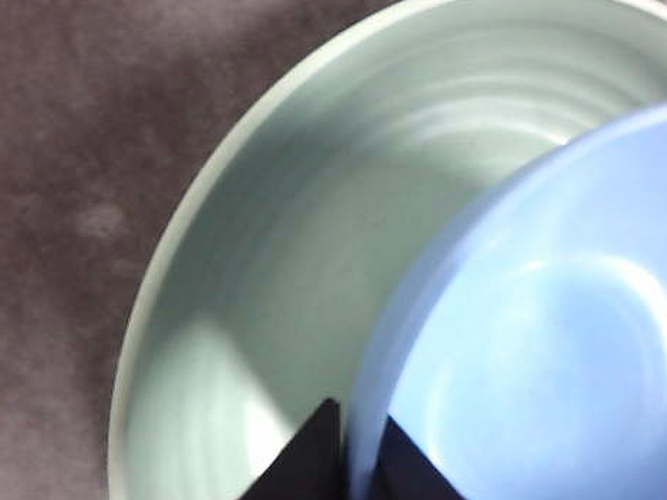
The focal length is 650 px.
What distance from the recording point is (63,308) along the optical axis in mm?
143

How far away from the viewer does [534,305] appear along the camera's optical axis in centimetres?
15.9

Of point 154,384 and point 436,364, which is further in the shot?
point 436,364

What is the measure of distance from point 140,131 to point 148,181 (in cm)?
1.1

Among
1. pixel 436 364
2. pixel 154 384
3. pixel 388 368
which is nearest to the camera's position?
pixel 388 368

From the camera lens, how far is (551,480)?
0.163 m

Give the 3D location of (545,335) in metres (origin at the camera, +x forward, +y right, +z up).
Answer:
(0.162, 0.053, -0.021)

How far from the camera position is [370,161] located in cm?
15.9

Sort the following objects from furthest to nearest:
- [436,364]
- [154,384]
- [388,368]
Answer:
[436,364]
[154,384]
[388,368]

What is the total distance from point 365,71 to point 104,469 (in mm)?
107

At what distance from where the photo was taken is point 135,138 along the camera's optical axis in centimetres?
14.4

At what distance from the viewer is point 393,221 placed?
162mm

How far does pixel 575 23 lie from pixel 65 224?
0.415 ft

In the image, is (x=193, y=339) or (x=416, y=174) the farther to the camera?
(x=416, y=174)

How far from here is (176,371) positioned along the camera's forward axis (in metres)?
0.137

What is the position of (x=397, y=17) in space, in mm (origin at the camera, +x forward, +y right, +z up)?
(139, 14, 49)

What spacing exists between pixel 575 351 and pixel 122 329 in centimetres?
11.0

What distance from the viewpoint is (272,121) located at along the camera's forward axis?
0.461 ft

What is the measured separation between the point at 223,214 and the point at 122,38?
4.4 centimetres

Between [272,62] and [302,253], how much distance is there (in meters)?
0.044

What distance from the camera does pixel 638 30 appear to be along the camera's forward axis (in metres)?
0.164

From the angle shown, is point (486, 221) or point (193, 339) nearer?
point (486, 221)

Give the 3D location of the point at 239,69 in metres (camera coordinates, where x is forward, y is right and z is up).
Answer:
(0.149, -0.021, 0.041)
